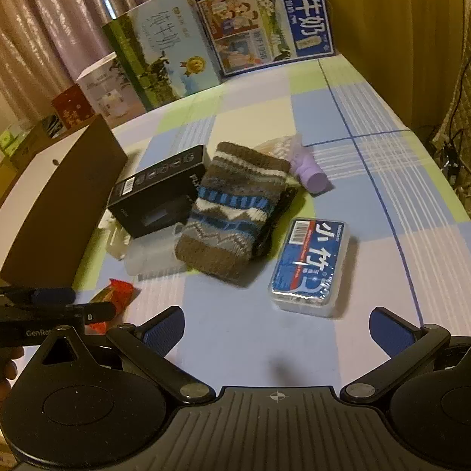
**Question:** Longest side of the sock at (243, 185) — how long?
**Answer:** ~5.4 in

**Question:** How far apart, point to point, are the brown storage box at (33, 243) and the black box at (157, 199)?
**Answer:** ~7.5 in

